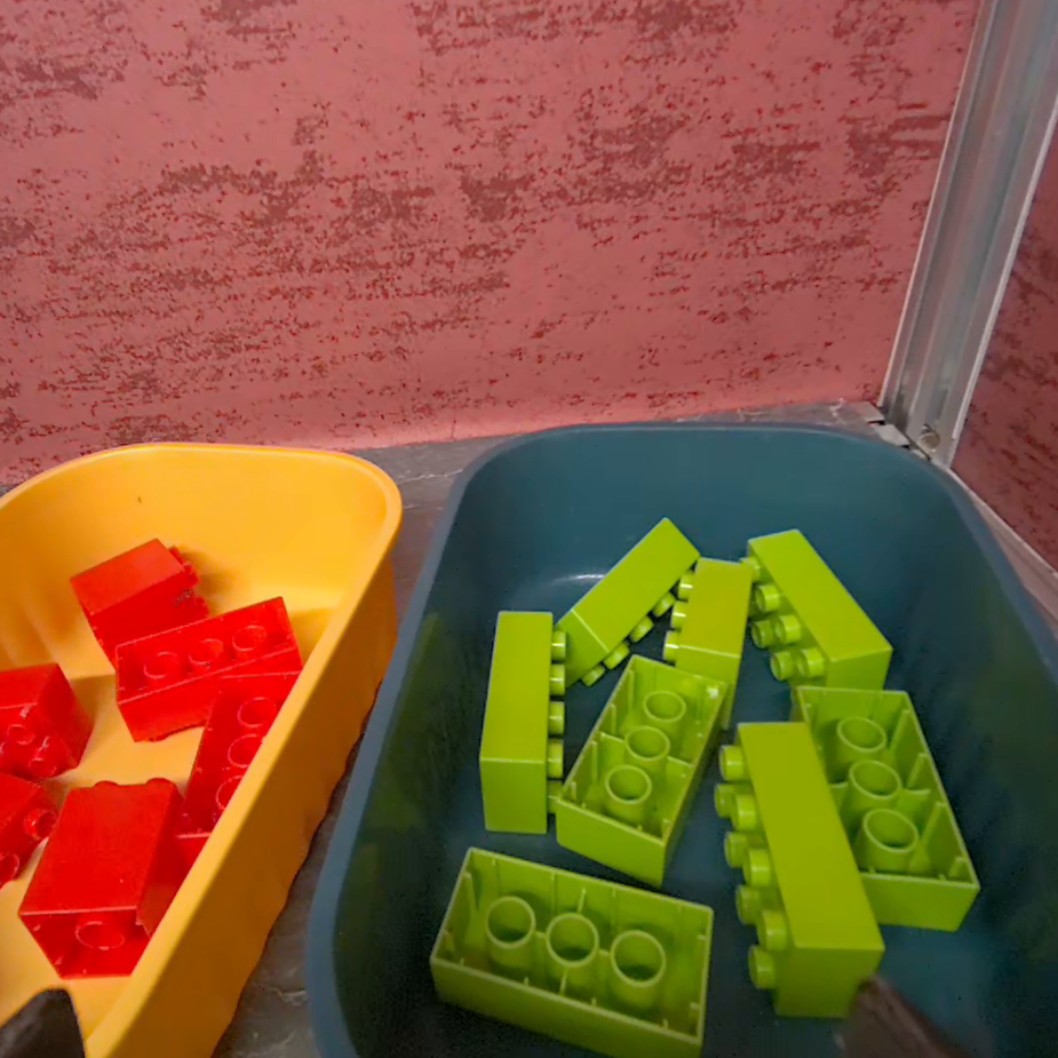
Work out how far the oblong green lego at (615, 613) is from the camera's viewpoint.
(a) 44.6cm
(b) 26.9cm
b
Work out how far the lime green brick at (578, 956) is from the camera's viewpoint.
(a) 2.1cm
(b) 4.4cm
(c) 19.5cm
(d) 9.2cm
c
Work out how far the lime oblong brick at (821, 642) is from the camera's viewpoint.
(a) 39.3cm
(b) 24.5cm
b
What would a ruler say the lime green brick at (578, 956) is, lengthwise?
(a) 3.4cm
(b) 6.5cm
b
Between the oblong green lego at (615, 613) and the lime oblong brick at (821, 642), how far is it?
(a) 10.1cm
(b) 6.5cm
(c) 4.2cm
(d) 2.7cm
b
